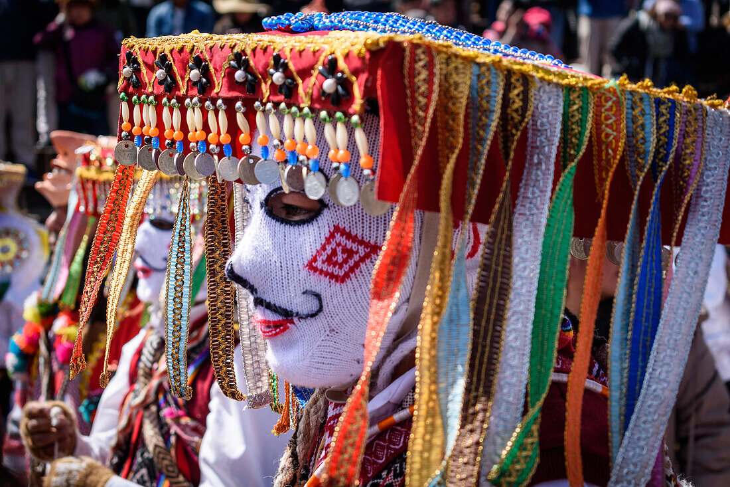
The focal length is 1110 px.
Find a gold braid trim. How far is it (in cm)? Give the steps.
Location: (438, 274)
Opposite edges: (421, 484), (455, 60)
Apparent size = sqrt((455 - 421)^2 + (484 - 60)^2) = 425 px
Actual size: about 26.0 cm
Distance = focal length * actual size / apparent size = 1110 * 26.0 / 425 = 67.9 cm
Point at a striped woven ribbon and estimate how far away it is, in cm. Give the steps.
Location: (547, 293)
Opposite edges: (515, 484), (583, 89)
Apparent size = sqrt((583 - 515)^2 + (484 - 89)^2) = 401 px
Actual size: about 25.7 cm
Distance = focal length * actual size / apparent size = 1110 * 25.7 / 401 = 71.1 cm
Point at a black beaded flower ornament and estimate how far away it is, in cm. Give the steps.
Location: (282, 76)
Opposite edges: (275, 54), (289, 97)
Apparent size = sqrt((289 - 275)^2 + (97 - 54)^2) = 45 px
Actual size: about 3.0 cm
Distance = focal length * actual size / apparent size = 1110 * 3.0 / 45 = 74.0 cm
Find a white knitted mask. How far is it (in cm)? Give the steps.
Location: (315, 282)
Opposite edges: (313, 387), (318, 123)
Apparent size = sqrt((318 - 313)^2 + (387 - 123)^2) = 264 px
Actual size: about 18.5 cm
Distance = focal length * actual size / apparent size = 1110 * 18.5 / 264 = 77.8 cm
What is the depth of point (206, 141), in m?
0.810
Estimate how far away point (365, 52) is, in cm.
67.8
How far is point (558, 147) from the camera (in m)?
0.729
